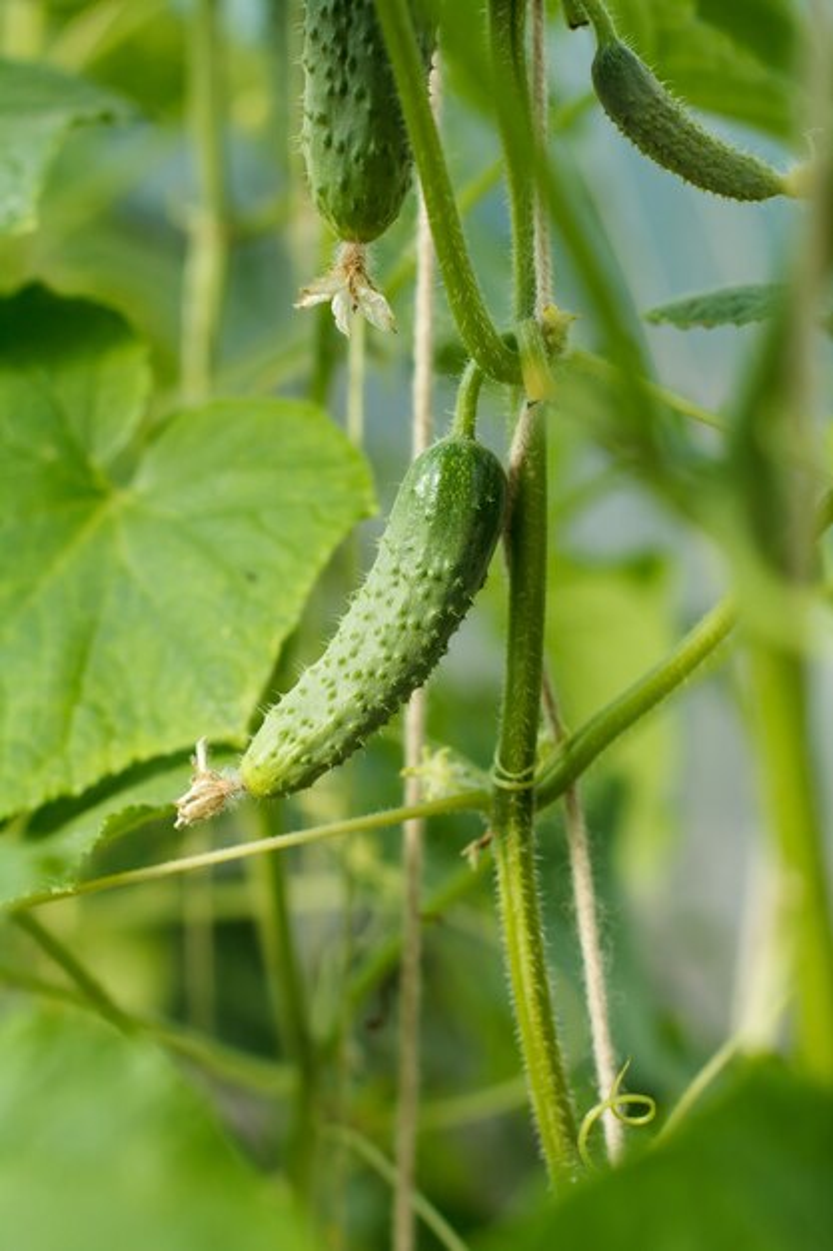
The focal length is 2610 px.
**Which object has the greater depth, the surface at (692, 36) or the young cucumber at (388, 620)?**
the surface at (692, 36)

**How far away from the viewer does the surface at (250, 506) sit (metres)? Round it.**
0.79 m

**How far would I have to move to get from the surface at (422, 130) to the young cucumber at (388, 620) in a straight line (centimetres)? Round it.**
11 cm

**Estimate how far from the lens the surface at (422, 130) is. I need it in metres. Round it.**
0.57 m

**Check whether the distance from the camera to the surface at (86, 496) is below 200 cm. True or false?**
true

